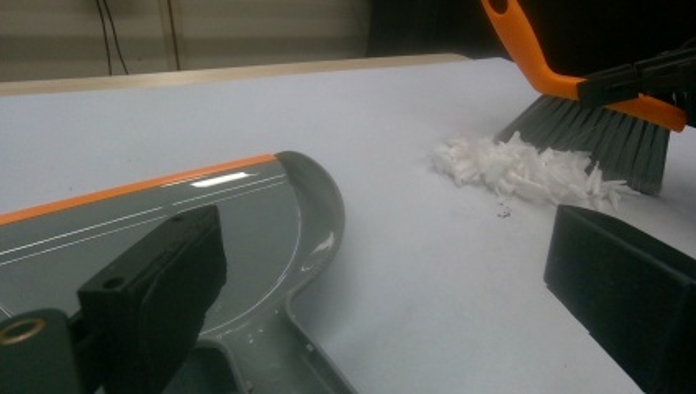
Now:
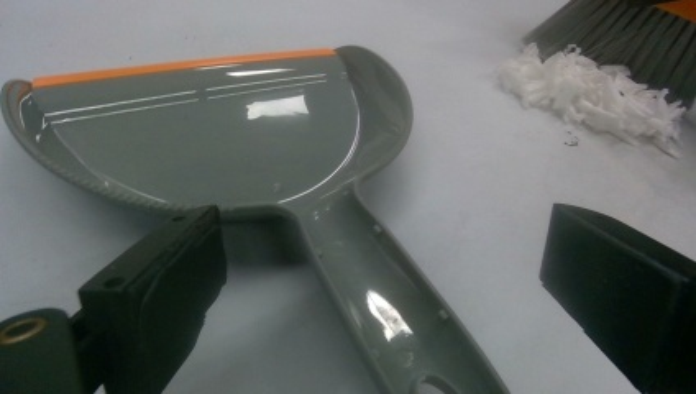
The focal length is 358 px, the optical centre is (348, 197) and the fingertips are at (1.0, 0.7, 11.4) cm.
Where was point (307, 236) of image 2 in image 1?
[236, 369]
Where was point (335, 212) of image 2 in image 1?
[269, 332]
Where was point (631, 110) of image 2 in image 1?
[553, 178]
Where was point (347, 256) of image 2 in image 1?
[284, 380]
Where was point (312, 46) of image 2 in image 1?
[255, 154]
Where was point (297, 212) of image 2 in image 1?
[227, 342]
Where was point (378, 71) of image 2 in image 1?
[314, 171]
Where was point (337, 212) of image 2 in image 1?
[271, 332]
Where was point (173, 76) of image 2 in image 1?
[128, 199]
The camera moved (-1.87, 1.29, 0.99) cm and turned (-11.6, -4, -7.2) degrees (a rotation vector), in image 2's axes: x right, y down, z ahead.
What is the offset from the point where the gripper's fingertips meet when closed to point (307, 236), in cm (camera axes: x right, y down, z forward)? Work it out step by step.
Same point in image 1: (236, 369)
Lens distortion: small
With the camera's turn undone = (236, 369) rotated by (11.6, 4, 7.2) degrees = (255, 272)
Parallax in x = 255 − 307 = -52 px
Pixels from centre = 255 − 348 = -93 px
Depth = (focal length × move right − pixels from centre × move ahead) / parallax = (358 × (-1.87) − (-93) × 0.99) / (-52) = (-669.46 − (-92.07)) / (-52) = -577.39 / (-52) = 11.1 cm
Right of the camera = (x − centre x) × depth / focal length = (307 − 348) × 11.1 / 358 = -1.3 cm
Down from the camera = (y − centre y) × depth / focal length = (236 − 197) × 11.1 / 358 = 1.2 cm
From the fingertips = (right, down, depth) − fingertips = (-1.3, 1.2, 11.1) − (1.0, 0.7, 11.4) = (-2.3, 0.5, -0.3) cm
Between the fingers? maybe
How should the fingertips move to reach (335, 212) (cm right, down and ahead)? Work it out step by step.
Same point in image 1: (269, 332)
Lens distortion: small
With the camera's turn undone = (269, 332) rotated by (11.6, 4, 7.2) degrees = (287, 244)
Parallax in x = 287 − 335 = -48 px
Pixels from centre = 287 − 348 = -61 px
Depth = (focal length × move right − pixels from centre × move ahead) / parallax = (358 × (-1.87) − (-61) × 0.99) / (-48) = (-669.46 − (-60.39)) / (-48) = -609.07 / (-48) = 12.7 cm
Right of the camera = (x − centre x) × depth / focal length = (335 − 348) × 12.7 / 358 = -0.5 cm
Down from the camera = (y − centre y) × depth / focal length = (212 − 197) × 12.7 / 358 = 0.5 cm
From the fingertips = (right, down, depth) − fingertips = (-0.5, 0.5, 12.7) − (1.0, 0.7, 11.4) = (-1.5, -0.2, 1.3) cm
Between the fingers? maybe
